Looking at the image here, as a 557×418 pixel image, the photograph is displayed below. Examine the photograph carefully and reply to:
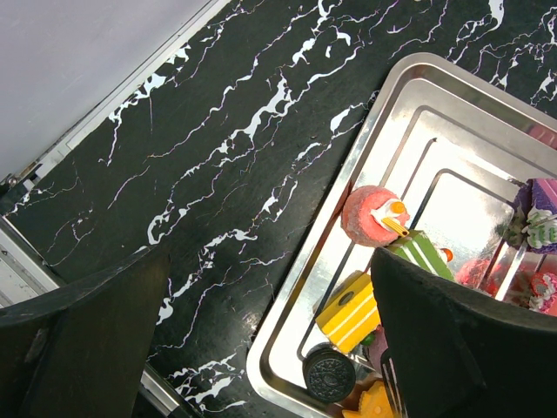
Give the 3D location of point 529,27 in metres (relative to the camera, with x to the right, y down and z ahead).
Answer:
(0.246, -0.176, 0.323)

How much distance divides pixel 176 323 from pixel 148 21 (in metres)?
0.275

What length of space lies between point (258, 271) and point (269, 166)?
0.315 ft

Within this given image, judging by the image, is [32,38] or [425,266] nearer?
[32,38]

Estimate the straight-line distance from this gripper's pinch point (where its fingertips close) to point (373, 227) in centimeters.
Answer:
16.2

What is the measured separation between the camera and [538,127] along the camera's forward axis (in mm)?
316

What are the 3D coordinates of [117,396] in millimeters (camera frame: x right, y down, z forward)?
(-47, 56, 102)

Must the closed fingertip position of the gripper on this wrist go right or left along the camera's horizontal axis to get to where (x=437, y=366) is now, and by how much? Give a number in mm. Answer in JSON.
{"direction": "right", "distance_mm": 45}

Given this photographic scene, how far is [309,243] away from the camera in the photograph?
305 mm

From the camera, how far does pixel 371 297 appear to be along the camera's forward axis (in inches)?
11.30

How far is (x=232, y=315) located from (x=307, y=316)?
0.225ft

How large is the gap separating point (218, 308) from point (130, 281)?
212 mm

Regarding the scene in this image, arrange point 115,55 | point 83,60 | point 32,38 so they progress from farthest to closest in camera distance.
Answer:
point 115,55, point 83,60, point 32,38

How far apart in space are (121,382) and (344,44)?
0.318 m

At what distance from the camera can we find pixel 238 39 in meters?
0.312

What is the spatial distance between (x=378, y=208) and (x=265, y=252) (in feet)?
0.351

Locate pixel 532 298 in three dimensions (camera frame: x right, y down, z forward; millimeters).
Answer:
(238, 79, 308)

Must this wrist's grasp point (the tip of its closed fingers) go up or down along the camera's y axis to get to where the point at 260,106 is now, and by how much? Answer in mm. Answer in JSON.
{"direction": "up", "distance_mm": 115}

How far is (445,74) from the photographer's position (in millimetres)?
309

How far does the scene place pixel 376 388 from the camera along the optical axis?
0.306m

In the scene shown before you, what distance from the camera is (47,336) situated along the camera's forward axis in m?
0.071

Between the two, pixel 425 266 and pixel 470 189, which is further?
pixel 470 189

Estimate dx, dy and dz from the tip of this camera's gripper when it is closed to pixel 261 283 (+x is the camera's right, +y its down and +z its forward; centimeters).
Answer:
(-0.8, 4.7, 16.3)

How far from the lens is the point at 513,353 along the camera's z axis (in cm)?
6.0

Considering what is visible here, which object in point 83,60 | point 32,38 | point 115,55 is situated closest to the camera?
point 32,38

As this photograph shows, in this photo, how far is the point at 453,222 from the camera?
0.320m

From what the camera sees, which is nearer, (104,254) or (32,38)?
(32,38)
